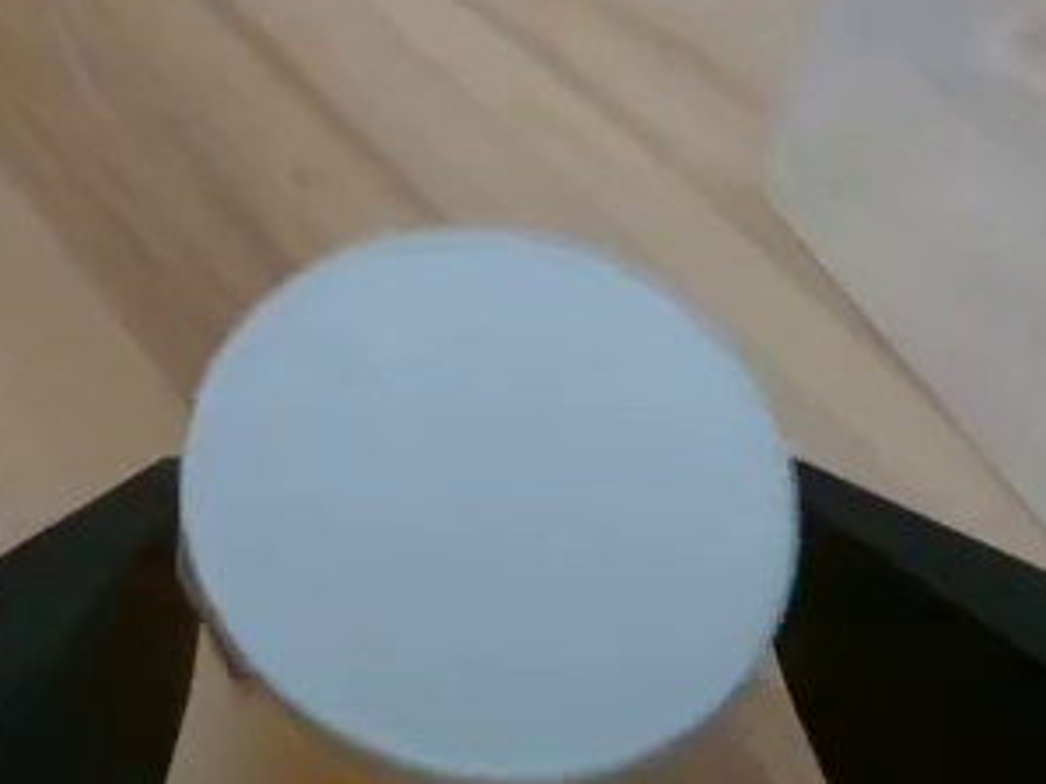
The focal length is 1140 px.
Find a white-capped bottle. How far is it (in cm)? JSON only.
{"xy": [484, 561], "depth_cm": 8.0}
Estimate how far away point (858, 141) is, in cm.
18.7
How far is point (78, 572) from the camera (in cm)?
7.8
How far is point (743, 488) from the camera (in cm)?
8.4
